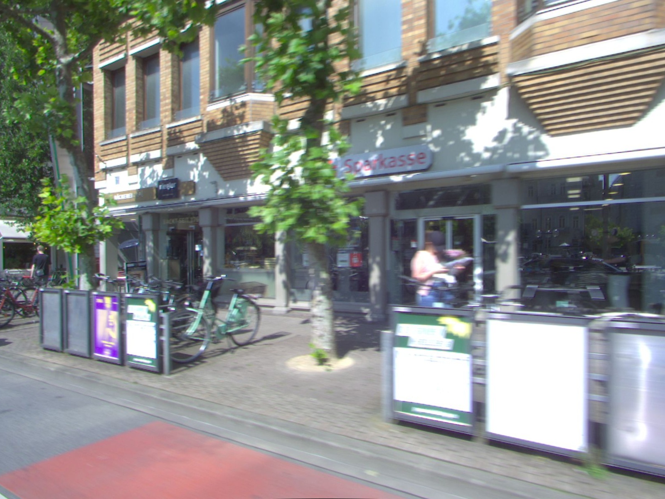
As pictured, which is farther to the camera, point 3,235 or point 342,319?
point 3,235

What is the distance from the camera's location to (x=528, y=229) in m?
9.02

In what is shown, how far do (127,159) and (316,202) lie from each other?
10459 mm

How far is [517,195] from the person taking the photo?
7.05 m

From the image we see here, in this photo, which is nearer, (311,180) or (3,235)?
(311,180)

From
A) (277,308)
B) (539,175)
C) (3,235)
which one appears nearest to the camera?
(539,175)

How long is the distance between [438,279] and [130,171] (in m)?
11.3

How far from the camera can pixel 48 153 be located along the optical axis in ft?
55.0

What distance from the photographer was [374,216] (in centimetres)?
844

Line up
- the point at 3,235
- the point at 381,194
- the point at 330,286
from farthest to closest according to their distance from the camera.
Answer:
the point at 3,235
the point at 381,194
the point at 330,286

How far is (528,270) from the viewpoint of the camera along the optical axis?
8.86m

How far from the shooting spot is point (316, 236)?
16.1 ft

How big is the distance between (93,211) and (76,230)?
24.4 inches

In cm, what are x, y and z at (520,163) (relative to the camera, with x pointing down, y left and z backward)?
(-140, -318, -702)

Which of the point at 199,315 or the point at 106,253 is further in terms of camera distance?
the point at 106,253

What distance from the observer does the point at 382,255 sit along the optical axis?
843 cm

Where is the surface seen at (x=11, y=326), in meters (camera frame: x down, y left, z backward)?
(1.59, 6.90, -8.61)

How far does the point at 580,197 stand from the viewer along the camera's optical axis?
12257mm

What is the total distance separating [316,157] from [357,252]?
4315 millimetres

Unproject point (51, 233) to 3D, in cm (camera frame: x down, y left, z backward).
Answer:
(-30, 532, -762)

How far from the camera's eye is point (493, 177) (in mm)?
7377

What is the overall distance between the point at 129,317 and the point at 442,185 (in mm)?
5760

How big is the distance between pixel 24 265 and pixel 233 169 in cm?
1784
